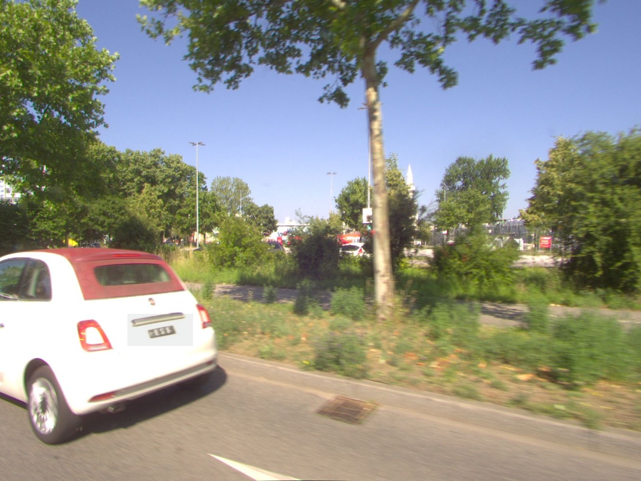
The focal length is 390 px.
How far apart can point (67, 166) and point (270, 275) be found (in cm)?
850

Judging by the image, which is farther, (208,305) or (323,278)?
(323,278)

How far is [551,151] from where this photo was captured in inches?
693

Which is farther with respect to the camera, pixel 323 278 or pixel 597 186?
pixel 323 278

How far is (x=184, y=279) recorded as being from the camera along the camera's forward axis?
3526 millimetres

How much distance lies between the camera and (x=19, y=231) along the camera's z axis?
2744 centimetres

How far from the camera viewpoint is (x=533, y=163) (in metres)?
17.9

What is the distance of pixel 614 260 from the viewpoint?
389 inches

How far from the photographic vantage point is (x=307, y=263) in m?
14.8

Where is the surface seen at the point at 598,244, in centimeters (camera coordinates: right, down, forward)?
(661, 9, 972)

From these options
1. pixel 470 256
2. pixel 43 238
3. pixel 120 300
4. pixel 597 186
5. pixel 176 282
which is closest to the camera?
pixel 120 300

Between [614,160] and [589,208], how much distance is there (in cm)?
166

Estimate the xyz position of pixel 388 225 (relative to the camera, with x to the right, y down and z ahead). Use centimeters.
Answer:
(103, -22, 603)

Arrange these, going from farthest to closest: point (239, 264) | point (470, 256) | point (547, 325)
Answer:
point (239, 264) > point (470, 256) > point (547, 325)

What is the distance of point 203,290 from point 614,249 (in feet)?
34.7

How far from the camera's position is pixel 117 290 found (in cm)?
298

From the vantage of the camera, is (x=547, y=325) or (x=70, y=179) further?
(x=70, y=179)

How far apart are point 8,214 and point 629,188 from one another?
34.3 m

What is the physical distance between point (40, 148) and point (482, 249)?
1482 centimetres

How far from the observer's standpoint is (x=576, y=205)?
10.9m

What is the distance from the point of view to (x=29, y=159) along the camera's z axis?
12437mm

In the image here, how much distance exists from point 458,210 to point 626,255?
150 feet

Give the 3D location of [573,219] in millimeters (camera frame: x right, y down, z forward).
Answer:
(6787, -549, 10967)
